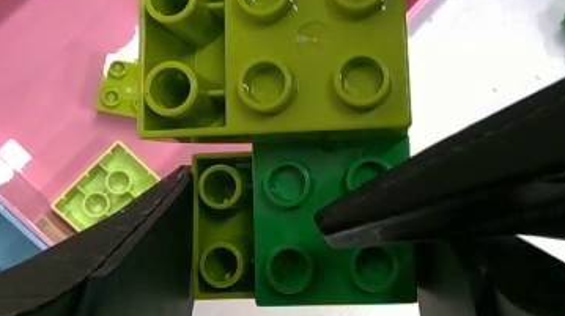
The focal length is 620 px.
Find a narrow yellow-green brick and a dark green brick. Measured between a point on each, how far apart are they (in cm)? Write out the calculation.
Narrow yellow-green brick: pixel (222, 225), depth ≈ 13.1 cm
Dark green brick: pixel (290, 228), depth ≈ 12.0 cm
Offset across the image ≈ 1.5 cm
Depth offset = 13.1 - 12.0 = 1.1 cm
Straight-line distance = √(offset across the image² + depth offset²) = √(1.5² + 1.1²) = 1.9 cm
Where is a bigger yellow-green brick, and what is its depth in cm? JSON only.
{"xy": [277, 41], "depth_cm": 10.7}
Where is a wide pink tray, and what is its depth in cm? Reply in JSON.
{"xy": [10, 41], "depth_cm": 33.1}
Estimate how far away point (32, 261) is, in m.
0.095
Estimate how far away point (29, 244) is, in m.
0.097
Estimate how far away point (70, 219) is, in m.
0.111
